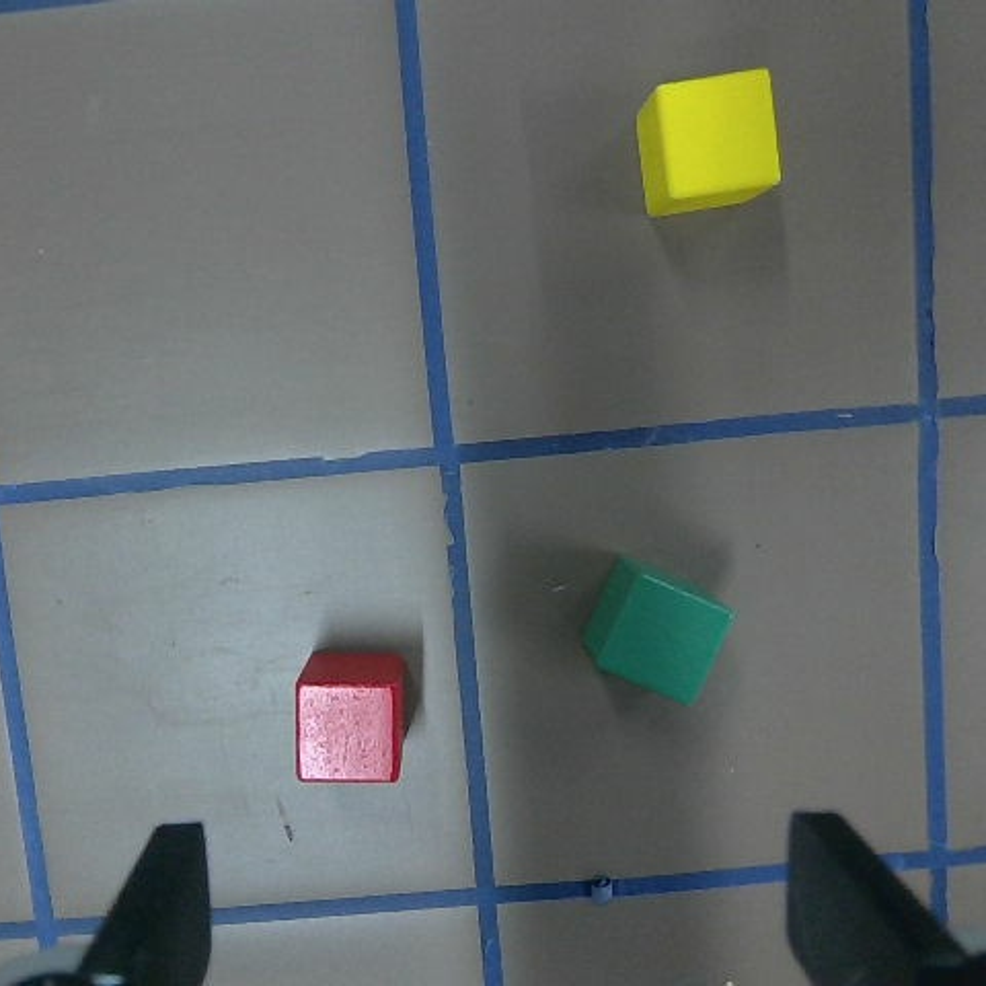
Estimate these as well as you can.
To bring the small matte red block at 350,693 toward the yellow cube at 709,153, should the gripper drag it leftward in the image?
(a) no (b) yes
(a) no
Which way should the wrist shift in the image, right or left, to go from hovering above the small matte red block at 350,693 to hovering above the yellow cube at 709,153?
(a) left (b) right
(b) right
